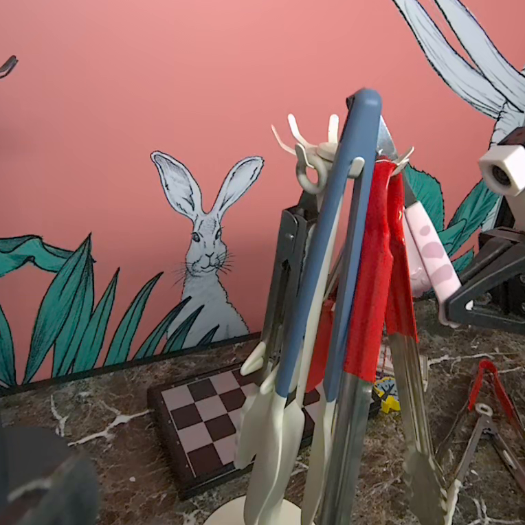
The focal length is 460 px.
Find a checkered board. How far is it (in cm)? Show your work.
Location: (197, 403)
Opposite edges: (201, 374), (230, 478)
Apparent size = sqrt((230 - 201)^2 + (478 - 374)^2) = 108 px
True size ≈ 13.9 cm
Distance = focal length * true size / apparent size = 460 * 13.9 / 108 = 59.2 cm
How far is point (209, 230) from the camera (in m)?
0.699
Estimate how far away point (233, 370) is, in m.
0.650
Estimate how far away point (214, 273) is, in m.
0.731
